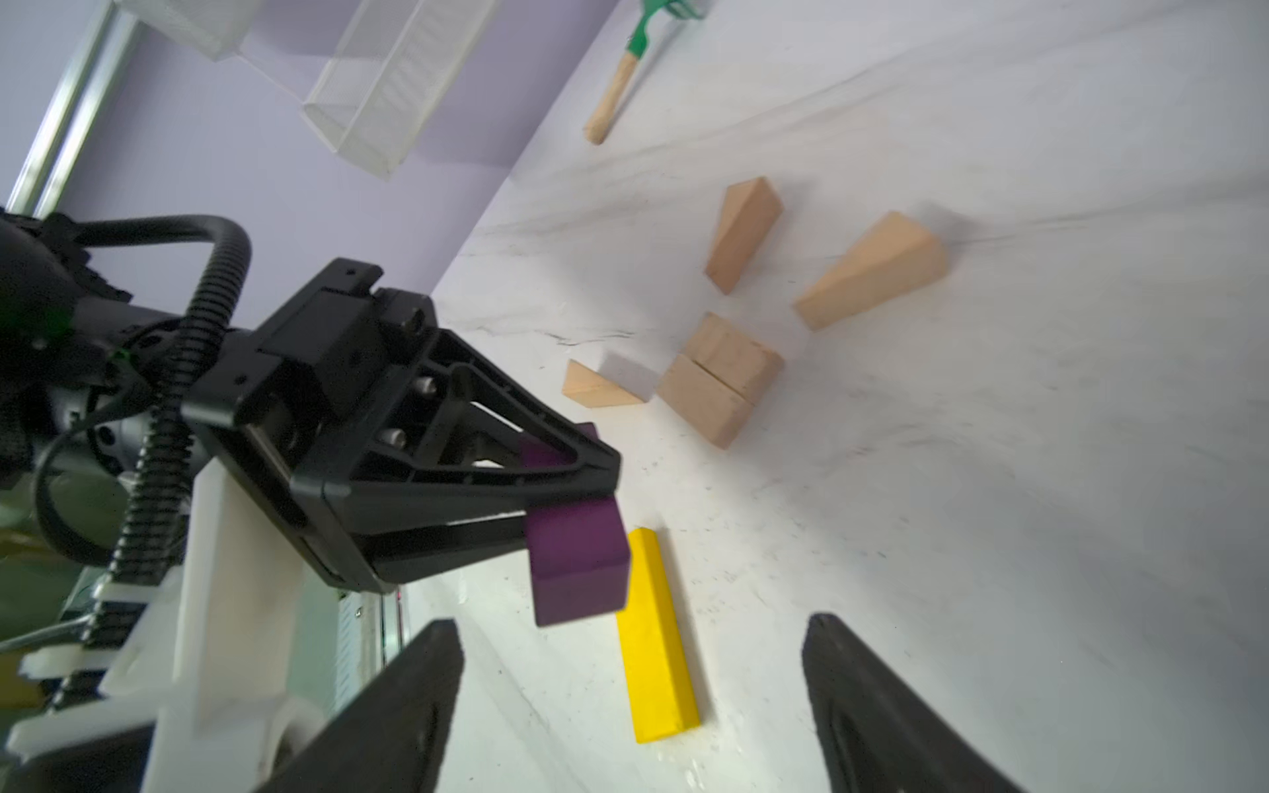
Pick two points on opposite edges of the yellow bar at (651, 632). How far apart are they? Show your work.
True size ≈ 3.2 cm
Endpoints: (620, 640), (677, 627)
Size in the image = √((677 − 620)² + (640 − 627)²) = 58 px
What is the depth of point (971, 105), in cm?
23.4
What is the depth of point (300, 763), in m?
0.06
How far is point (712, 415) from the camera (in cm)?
25.4
